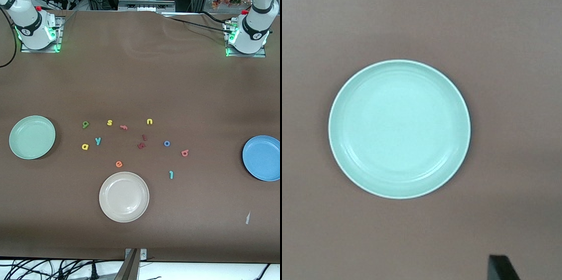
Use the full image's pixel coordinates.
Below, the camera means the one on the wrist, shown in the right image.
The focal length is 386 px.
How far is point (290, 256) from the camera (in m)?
0.608
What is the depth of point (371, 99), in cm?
55.1
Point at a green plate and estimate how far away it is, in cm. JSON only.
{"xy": [399, 128], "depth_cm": 55.9}
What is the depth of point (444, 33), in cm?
53.8
